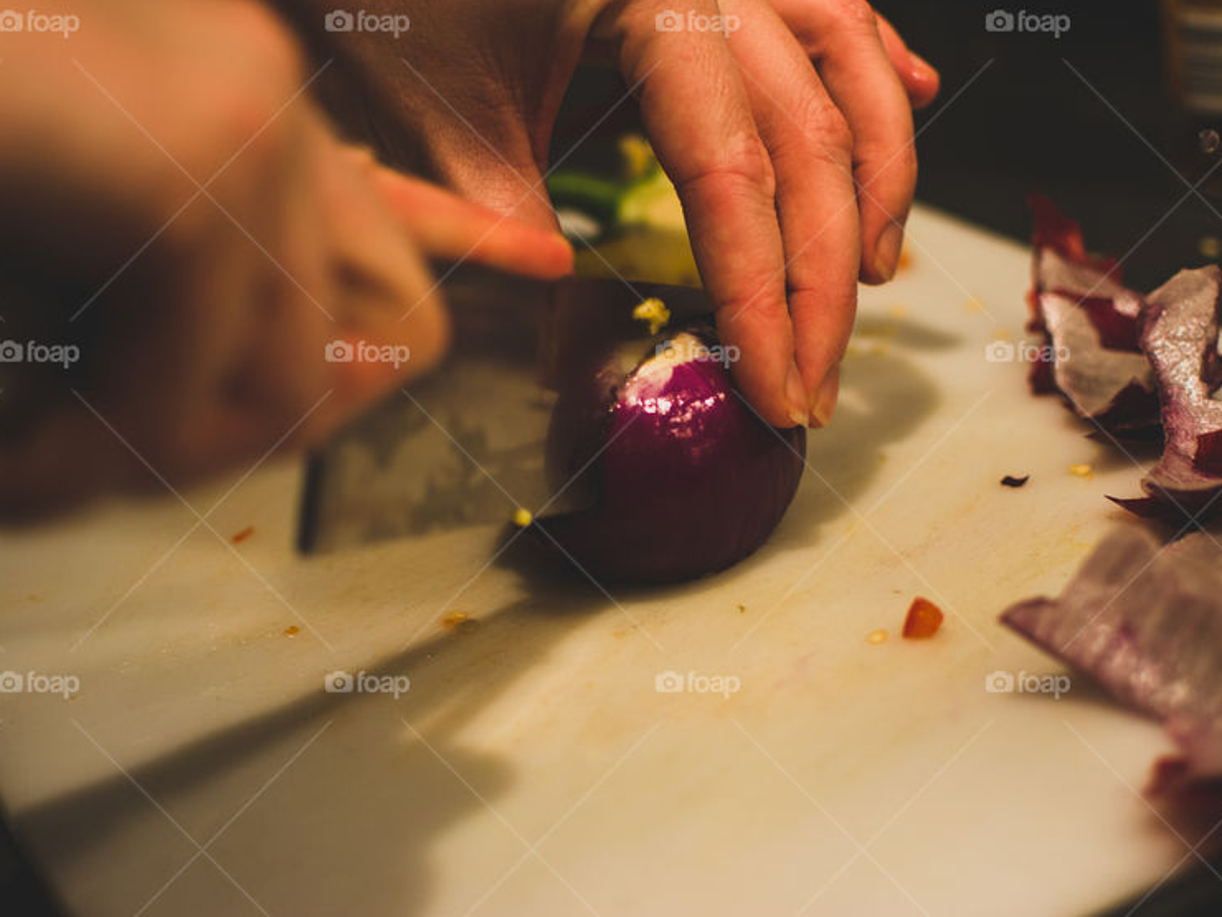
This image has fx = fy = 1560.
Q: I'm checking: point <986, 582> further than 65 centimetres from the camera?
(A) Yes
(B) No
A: (B)
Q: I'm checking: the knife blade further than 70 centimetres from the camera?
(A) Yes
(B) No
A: (B)
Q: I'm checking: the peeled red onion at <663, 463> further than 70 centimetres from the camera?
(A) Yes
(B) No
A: (B)
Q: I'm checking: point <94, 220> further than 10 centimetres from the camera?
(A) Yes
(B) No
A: (A)
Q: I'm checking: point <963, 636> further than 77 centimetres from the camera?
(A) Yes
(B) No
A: (B)
